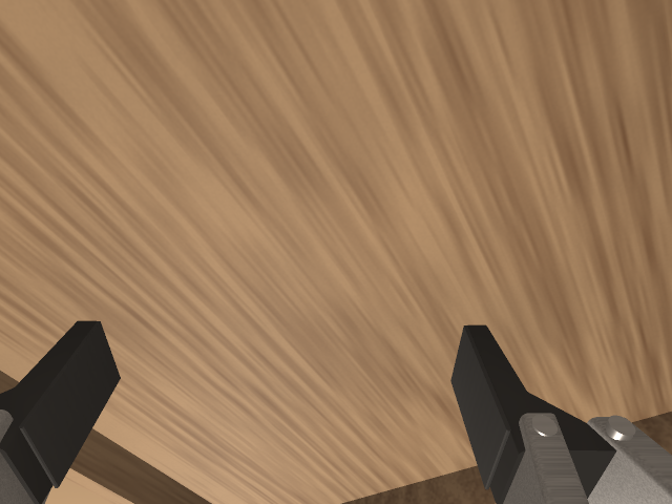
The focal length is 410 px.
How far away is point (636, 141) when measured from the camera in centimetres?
8.8

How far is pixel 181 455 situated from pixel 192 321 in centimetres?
7.3

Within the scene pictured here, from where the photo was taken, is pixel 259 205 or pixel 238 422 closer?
pixel 259 205

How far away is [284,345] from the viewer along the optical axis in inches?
4.89

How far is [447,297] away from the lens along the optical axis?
11.3 cm

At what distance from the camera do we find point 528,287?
0.111m

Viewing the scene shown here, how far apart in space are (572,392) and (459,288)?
0.207 ft

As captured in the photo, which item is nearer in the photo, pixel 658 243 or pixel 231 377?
pixel 658 243

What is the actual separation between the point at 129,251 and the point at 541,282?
0.355 feet

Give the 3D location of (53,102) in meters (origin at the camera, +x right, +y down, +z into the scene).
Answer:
(-0.058, -0.031, 0.084)

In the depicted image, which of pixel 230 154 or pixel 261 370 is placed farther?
pixel 261 370

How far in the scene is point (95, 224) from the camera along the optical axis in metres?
0.101

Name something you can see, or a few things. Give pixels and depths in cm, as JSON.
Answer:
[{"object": "tray", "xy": [334, 230], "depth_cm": 10.1}]

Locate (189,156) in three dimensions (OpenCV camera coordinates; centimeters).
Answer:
(-3.2, -2.1, 9.1)

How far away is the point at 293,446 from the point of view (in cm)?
15.5

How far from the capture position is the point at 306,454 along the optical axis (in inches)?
6.22

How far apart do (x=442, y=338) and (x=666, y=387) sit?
80mm

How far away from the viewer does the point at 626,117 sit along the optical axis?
3.35 inches
